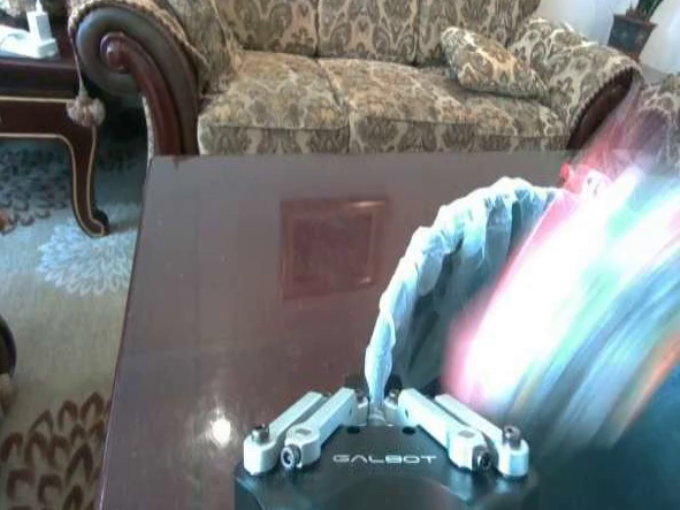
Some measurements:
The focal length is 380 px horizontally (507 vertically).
Query: Quick one: depth of the spot at (611, 7) in cm? Answer in a sentence.
Result: Its depth is about 254 cm.
Query: I wonder if the spot at (92, 248) is further away from the camera than the spot at (590, 50).
Result: no
Query: Answer this for the image: the spot at (97, 252) closer to the camera than the spot at (205, 321)?
Result: no
Query: Compute the depth of the spot at (253, 126) in camera coordinates. I need it in cm. Tell me briefly.
Result: Estimated at 127 cm.
Query: distance from camera to the spot at (350, 324) in cm? Answer in a sentence.
Result: It's about 60 cm away.
